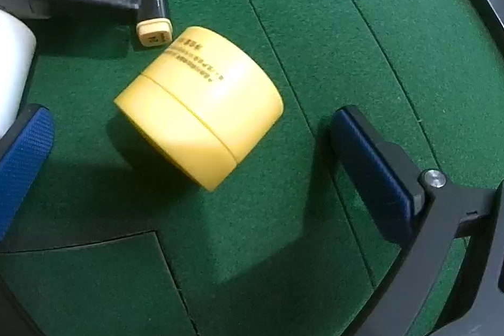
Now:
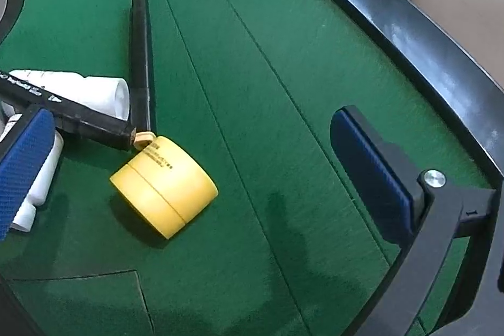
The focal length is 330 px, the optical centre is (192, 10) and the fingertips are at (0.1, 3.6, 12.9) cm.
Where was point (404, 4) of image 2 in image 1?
out of view
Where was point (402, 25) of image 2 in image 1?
out of view
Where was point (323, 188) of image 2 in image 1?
[389, 103]
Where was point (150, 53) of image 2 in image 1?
out of view
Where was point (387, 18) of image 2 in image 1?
out of view
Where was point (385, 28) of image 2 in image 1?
out of view
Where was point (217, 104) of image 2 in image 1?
out of view
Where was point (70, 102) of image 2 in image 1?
out of view
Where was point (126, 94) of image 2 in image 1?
out of view
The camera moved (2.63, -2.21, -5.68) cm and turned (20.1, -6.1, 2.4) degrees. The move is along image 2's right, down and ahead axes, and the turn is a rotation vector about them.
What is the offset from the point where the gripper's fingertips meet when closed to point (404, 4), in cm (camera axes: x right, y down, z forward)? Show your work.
Same point in image 1: out of view, so can't triangulate
Depth by eye ≈ 23.9 cm
Right of the camera ≈ 18.1 cm
Down from the camera ≈ -0.5 cm
From the fingertips = (right, down, depth) - fingertips = (18.1, -0.5, 23.9) - (0.1, 3.6, 12.9) = (18.0, -4.1, 11.0) cm
Between the fingers? no
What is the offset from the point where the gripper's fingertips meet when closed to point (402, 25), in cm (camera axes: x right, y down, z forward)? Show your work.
Same point in image 1: out of view, so can't triangulate
Depth by eye ≈ 22.0 cm
Right of the camera ≈ 16.4 cm
Down from the camera ≈ 1.2 cm
From the fingertips = (right, down, depth) - fingertips = (16.4, 1.2, 22.0) - (0.1, 3.6, 12.9) = (16.3, -2.4, 9.1) cm
Between the fingers? no
